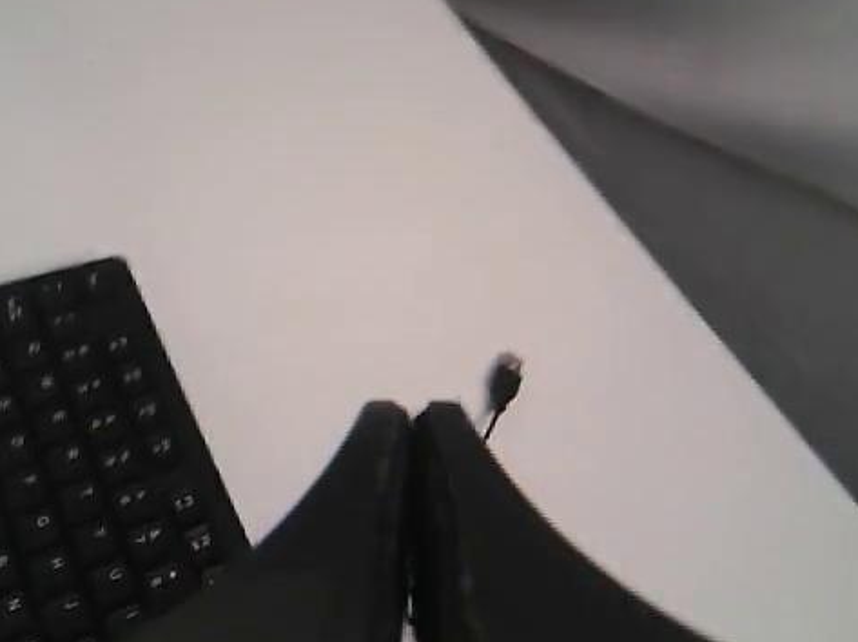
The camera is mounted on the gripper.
(1) What distance separates the keyboard at x=6, y=465 from the camera?
Solution: 387 millimetres
(2) State the lateral offset of the keyboard at x=6, y=465 with respect to the gripper tips.
Solution: 168 millimetres to the left
(3) Tell me which way, left or right, the TCP should go for the plug at x=507, y=381.
Solution: Right
(4) how far forward along the approach axis is the plug at x=507, y=381 relative to the finger tips
Solution: 357 millimetres
